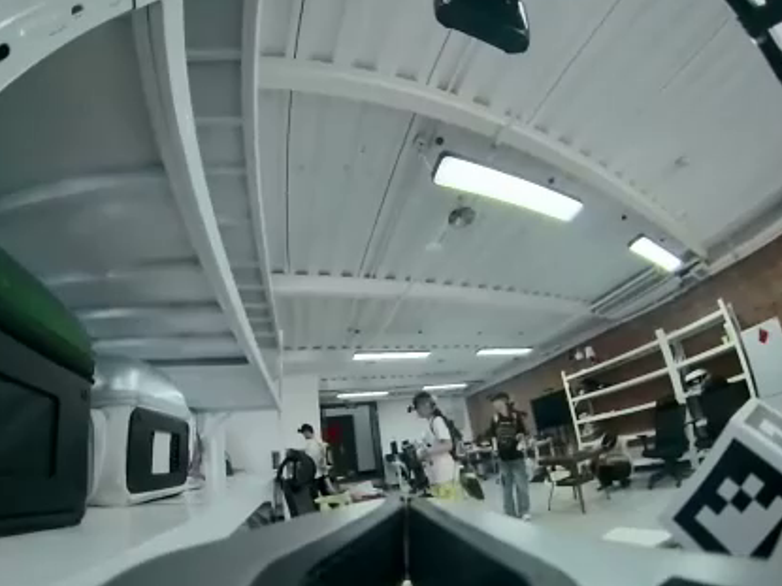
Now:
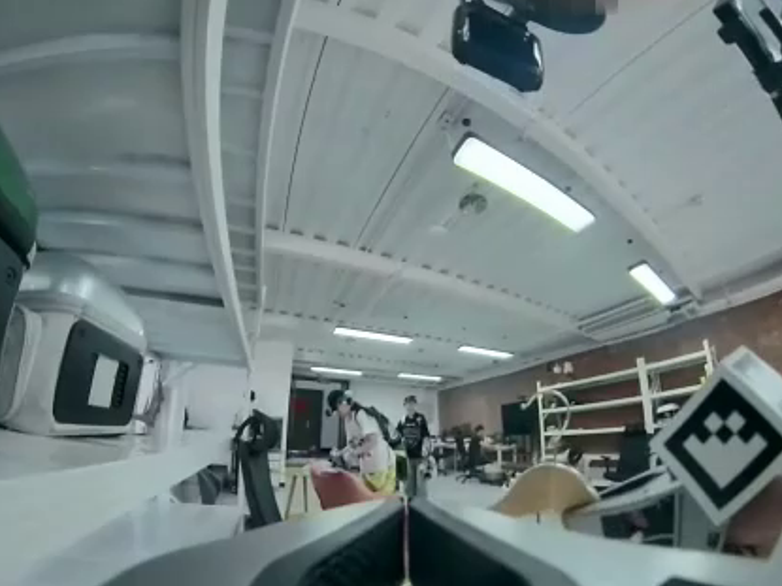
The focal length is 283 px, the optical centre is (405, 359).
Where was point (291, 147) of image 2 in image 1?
[280, 196]
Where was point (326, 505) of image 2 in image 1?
hidden
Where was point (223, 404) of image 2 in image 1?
[259, 444]
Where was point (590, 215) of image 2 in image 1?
[578, 203]
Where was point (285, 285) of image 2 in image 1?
[299, 323]
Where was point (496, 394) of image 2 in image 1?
[523, 391]
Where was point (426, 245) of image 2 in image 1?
[426, 262]
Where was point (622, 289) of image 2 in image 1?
[627, 265]
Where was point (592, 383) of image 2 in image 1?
[616, 363]
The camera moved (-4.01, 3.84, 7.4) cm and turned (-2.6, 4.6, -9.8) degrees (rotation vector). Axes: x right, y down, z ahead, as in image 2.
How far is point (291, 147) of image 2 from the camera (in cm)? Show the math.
Same point in image 1: (280, 196)
Lens distortion: too large to triangulate
Estimated depth ≈ 160.3 cm
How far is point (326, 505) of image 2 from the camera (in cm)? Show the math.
Same point in image 1: hidden, so can't triangulate
Estimated depth ≈ 152.3 cm
